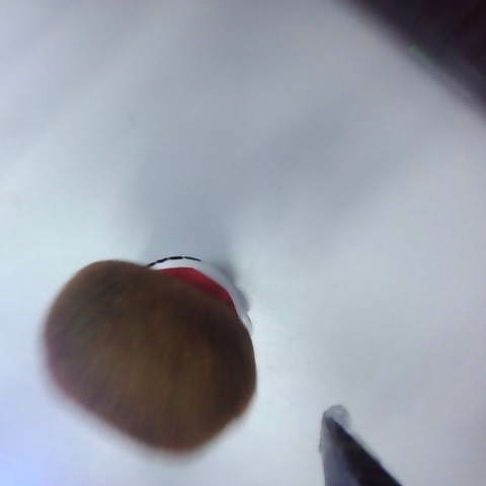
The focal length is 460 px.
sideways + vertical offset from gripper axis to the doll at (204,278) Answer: Aligning the claw with the doll at (204,278) in the tool frame takes 0.015m to the right and 0.034m down.
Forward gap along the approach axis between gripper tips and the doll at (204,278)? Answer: Along where the gripper points, the separation between its tips and the doll at (204,278) is 0.096m.
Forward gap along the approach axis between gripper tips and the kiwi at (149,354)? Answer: Along where the gripper points, the separation between its tips and the kiwi at (149,354) is 0.033m.
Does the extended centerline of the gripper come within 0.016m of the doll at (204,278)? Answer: nope
